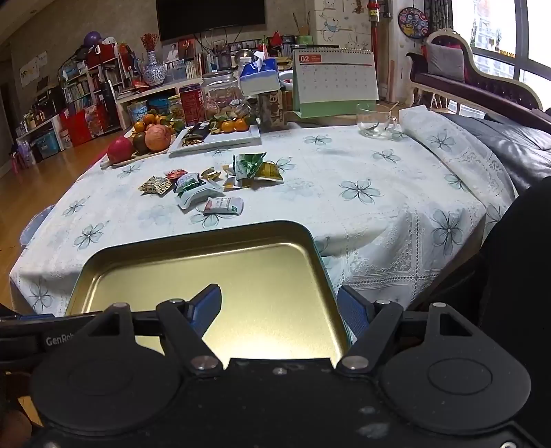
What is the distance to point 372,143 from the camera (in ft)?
1.966

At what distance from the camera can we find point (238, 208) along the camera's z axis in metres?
0.401

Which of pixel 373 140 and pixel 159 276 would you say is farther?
pixel 373 140

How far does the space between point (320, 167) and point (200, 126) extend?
0.437 m

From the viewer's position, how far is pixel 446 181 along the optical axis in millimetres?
445

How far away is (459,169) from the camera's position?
43.7 cm

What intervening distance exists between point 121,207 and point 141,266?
214 millimetres

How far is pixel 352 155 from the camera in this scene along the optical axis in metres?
0.545

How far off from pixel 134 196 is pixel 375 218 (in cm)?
46.6

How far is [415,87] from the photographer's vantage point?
6.465 ft

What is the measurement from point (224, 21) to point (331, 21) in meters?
1.212

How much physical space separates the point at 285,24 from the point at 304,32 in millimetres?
251

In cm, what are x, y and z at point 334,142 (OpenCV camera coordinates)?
(13.3, -20.8, 61.2)

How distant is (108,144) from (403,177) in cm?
256.3

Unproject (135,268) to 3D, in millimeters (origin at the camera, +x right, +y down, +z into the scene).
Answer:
(-199, 58, 308)

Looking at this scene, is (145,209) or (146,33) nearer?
(145,209)

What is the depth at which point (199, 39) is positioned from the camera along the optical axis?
2335mm

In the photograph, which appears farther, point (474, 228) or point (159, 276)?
point (474, 228)

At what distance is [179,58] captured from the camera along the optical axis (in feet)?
7.790

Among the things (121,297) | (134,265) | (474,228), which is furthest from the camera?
(474,228)

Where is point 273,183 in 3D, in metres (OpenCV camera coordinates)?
(-0.015, -0.078, 0.468)

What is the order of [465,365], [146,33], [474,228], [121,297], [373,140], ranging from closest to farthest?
[465,365] < [121,297] < [474,228] < [373,140] < [146,33]

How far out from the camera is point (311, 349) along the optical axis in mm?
217
